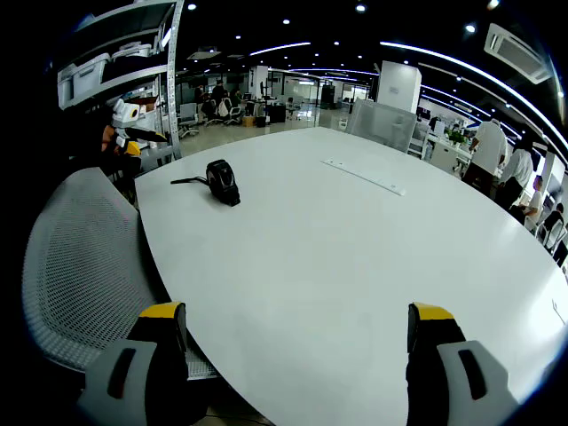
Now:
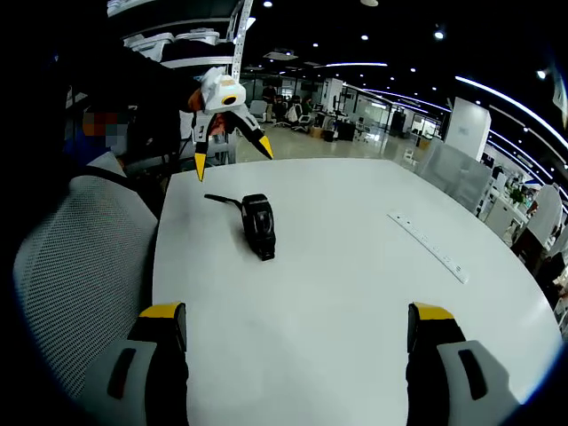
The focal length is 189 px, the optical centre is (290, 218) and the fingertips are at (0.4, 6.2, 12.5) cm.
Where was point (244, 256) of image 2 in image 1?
[215, 207]
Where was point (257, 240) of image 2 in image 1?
[225, 191]
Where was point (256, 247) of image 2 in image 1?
[224, 198]
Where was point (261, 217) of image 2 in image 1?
[224, 171]
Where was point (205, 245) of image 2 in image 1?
[182, 210]
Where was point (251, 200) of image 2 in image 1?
[214, 163]
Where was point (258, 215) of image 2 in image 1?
[222, 170]
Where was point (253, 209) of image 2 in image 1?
[217, 168]
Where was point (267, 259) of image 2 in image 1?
[235, 204]
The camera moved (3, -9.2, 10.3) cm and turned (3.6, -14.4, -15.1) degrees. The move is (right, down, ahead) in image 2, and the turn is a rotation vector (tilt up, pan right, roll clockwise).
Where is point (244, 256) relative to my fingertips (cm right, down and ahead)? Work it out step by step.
Same point in image 1: (215, 207)
Lens distortion: too large to triangulate
Depth ≈ 32.3 cm
Right of the camera ≈ -8.2 cm
Down from the camera ≈ 6.8 cm
From the fingertips = (right, down, depth) - fingertips = (-8.2, 6.8, 32.3) - (0.4, 6.2, 12.5) = (-8.6, 0.6, 19.8) cm
Between the fingers? no
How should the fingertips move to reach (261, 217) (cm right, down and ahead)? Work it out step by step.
Same point in image 1: (224, 171)
Lens distortion: too large to triangulate
Depth ≈ 30.3 cm
Right of the camera = (x - centre x) × depth / focal length = (261 - 290) × 30.3 / 189 = -4.6 cm
Down from the camera = (y - centre y) × depth / focal length = (217 - 218) × 30.3 / 189 = -0.2 cm
From the fingertips = (right, down, depth) - fingertips = (-4.6, -0.2, 30.3) - (0.4, 6.2, 12.5) = (-5.0, -6.4, 17.8) cm
Between the fingers? no
